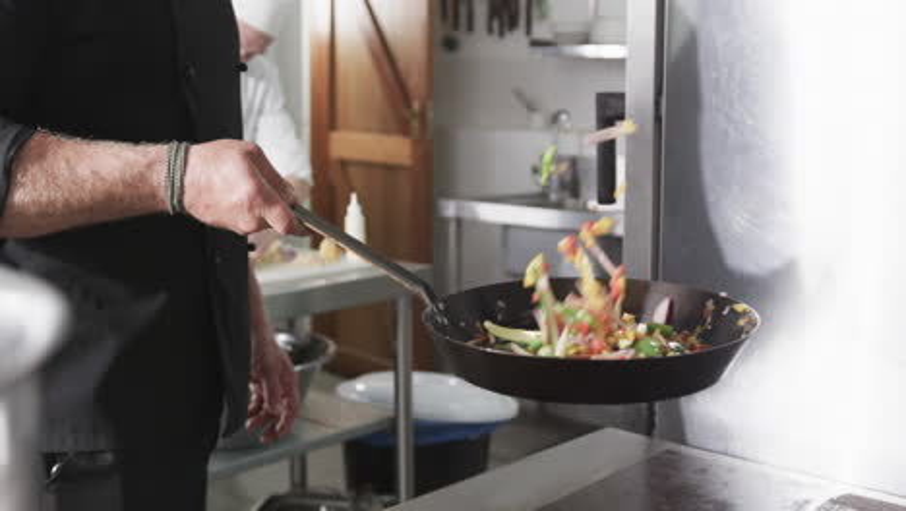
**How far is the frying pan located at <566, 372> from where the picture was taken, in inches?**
62.7 inches

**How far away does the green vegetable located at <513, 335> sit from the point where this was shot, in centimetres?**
175.0 centimetres

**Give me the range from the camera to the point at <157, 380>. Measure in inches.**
79.7 inches

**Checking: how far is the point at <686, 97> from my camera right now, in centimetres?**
190.3 centimetres

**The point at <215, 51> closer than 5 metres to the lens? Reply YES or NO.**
YES

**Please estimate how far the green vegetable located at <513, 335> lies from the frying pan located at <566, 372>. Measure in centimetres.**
16.5 centimetres

